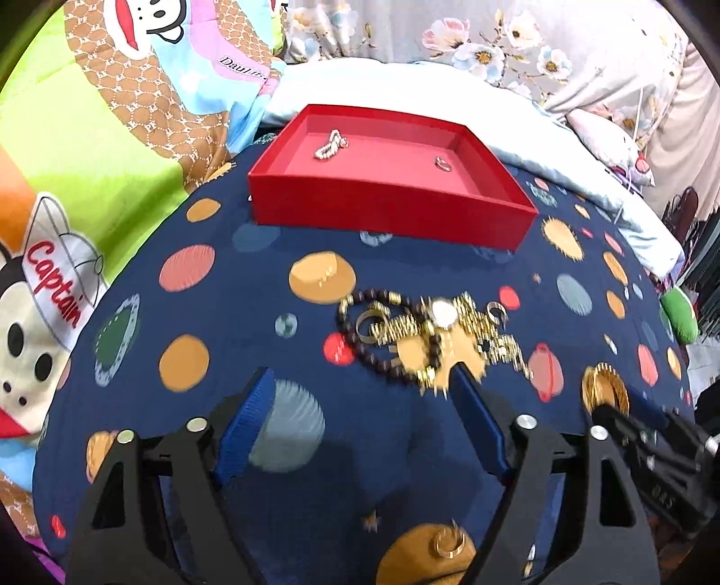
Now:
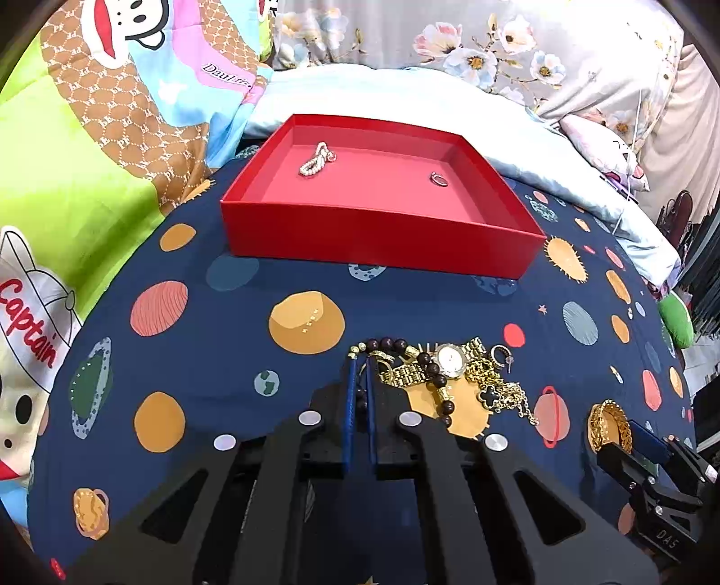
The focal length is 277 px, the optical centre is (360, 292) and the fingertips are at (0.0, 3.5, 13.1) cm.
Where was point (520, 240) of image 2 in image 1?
[516, 214]
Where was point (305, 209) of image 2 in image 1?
[323, 181]
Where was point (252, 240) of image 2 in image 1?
[275, 210]
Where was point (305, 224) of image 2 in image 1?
[323, 194]
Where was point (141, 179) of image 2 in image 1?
[168, 159]
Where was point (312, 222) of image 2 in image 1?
[329, 192]
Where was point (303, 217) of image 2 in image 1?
[322, 187]
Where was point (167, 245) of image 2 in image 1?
[193, 216]
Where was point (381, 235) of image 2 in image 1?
[389, 205]
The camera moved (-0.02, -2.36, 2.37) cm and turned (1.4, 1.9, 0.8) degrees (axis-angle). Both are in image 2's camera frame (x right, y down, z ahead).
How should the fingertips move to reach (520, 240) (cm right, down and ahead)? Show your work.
Same point in image 1: (516, 214)
Lens distortion: too large to triangulate
Estimated depth ~ 17.8 cm
Right of the camera ~ 11.9 cm
Down from the camera ~ -3.9 cm
Offset = (right, down, depth) - fingertips = (11.9, -3.9, 17.8) - (0.0, 3.5, 13.1) = (11.9, -7.4, 4.7) cm
Would closing now pinch that exact spot? no
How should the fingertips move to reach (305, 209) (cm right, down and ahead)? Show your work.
Same point in image 1: (323, 181)
Lens distortion: too large to triangulate
Estimated depth ~ 16.3 cm
Right of the camera ~ -3.4 cm
Down from the camera ~ -5.1 cm
Offset = (right, down, depth) - fingertips = (-3.4, -5.1, 16.3) - (0.0, 3.5, 13.1) = (-3.4, -8.6, 3.2) cm
Would closing now pinch that exact spot? no
